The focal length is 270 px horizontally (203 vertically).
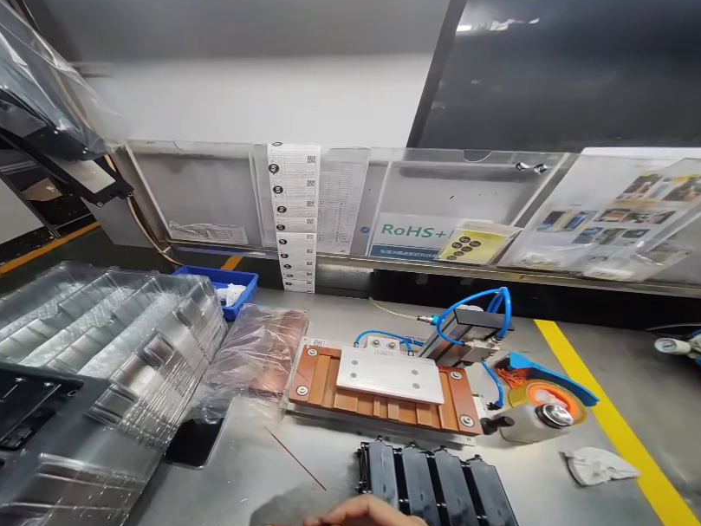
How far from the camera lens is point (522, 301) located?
167.8cm

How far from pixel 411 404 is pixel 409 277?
740 millimetres

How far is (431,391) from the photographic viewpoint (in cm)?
45.4

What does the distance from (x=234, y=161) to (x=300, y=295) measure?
20.00 inches

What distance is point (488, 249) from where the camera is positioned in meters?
0.62

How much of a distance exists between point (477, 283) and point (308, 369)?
88.0 cm

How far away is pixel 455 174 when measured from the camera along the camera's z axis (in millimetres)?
526

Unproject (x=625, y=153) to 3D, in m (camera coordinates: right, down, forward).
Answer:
(0.393, -0.209, 0.507)

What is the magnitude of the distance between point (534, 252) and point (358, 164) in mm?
426

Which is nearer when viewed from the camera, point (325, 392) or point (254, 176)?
point (325, 392)

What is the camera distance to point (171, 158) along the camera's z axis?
1.706ft

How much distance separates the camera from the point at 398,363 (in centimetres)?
49.4

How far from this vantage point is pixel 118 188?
0.48 m

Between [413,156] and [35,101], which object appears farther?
[413,156]

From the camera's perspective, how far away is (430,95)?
468mm

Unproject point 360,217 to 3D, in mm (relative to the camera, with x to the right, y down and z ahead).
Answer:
(16, -123, 597)

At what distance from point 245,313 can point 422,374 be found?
418mm

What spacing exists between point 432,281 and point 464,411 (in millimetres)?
689

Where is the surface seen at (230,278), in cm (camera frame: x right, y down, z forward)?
(-33.4, 5.6, 71.0)

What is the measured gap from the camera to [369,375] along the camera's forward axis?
460mm
